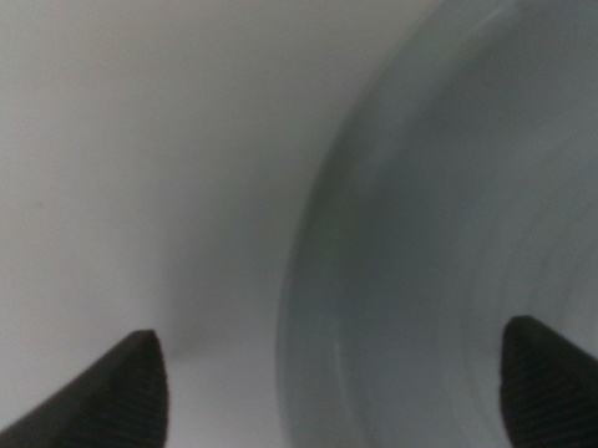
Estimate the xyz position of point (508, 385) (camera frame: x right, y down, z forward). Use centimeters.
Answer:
(4.3, 3.3, 11.3)

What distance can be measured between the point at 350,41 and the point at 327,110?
0.015m

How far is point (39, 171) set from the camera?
122 millimetres

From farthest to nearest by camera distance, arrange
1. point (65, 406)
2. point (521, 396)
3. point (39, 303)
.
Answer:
point (39, 303) → point (521, 396) → point (65, 406)

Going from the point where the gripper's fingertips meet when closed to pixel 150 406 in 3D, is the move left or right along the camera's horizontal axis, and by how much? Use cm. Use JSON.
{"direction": "left", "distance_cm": 3.8}

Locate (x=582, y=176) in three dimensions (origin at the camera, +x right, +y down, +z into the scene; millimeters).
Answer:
(62, -10, 121)

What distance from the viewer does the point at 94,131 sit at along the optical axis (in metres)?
0.121

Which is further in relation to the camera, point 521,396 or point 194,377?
point 194,377

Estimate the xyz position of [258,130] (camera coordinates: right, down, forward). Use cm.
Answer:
(-0.9, -2.0, 12.0)

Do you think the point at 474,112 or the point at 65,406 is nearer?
the point at 65,406

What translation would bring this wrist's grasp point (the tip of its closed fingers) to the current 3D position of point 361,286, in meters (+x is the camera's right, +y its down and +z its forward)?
(0.005, -0.015, 0.006)

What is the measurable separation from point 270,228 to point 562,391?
2.56 inches

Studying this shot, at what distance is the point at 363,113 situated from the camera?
0.119 metres

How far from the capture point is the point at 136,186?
0.123 m

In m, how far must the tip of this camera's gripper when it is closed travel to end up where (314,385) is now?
0.015

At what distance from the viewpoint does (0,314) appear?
0.419 feet

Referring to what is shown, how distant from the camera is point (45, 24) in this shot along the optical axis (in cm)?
11.8

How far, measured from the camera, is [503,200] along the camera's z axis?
0.399ft

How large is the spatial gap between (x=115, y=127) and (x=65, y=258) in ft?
0.101

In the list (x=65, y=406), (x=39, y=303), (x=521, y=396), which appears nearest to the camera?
(x=65, y=406)

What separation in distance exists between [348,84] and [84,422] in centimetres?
7.9

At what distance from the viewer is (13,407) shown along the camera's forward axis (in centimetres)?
13.2

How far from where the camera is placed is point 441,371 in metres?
0.128

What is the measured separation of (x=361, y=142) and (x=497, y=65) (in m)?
0.033

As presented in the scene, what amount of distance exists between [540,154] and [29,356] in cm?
12.1
